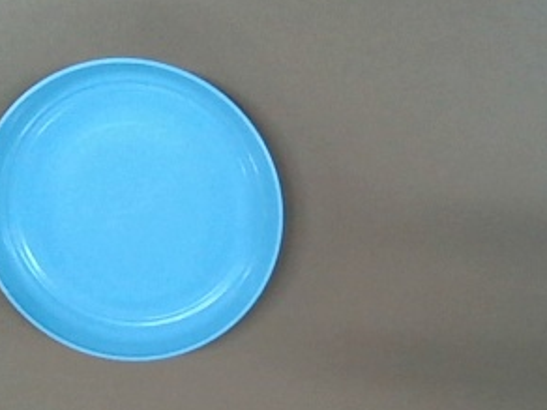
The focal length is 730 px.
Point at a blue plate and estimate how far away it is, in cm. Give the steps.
Location: (128, 188)
Opposite edges: (129, 58), (129, 358)
Apparent size = 358 - 58 = 300 px
Actual size ≈ 19.9 cm
Distance = focal length × actual size / apparent size = 730 × 19.9 / 300 = 48.4 cm
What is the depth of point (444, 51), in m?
0.45
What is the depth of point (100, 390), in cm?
52.9
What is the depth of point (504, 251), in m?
0.49
